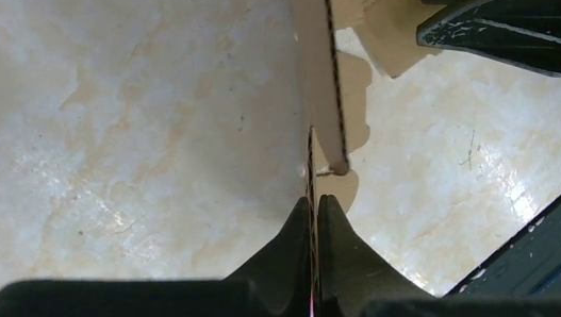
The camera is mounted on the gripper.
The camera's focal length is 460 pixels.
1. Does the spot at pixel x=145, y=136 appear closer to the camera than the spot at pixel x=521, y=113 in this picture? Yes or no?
Yes
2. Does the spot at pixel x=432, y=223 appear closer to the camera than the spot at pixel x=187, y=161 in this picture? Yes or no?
No
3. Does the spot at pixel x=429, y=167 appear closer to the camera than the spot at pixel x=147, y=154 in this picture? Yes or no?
No
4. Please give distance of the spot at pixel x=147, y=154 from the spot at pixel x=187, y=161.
Around 0.024 m, point to point.
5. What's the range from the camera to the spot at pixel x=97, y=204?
0.291 m, roughly.
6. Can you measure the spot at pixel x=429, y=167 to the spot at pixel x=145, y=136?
Roughly 0.197 m.
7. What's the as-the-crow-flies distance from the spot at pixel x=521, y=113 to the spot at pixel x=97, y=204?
~0.301 m
